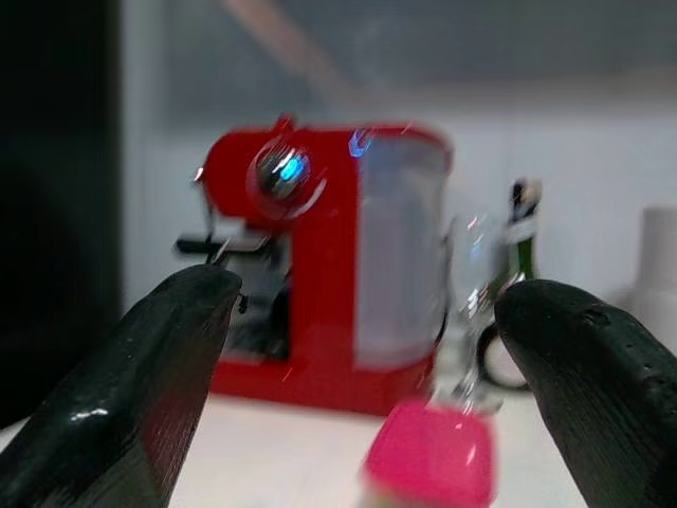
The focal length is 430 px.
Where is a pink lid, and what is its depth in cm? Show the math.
Location: (431, 454)
Endpoints: (376, 439), (493, 472)
Apparent size = √((493 − 376)² + (472 − 439)²) = 122 px
Real size ≈ 6.2 cm
Depth = focal length × real size ÷ apparent size = 430 × 6.2 ÷ 122 = 21.9 cm
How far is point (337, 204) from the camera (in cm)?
39.5
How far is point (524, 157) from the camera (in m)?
0.552
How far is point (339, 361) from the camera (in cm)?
40.5
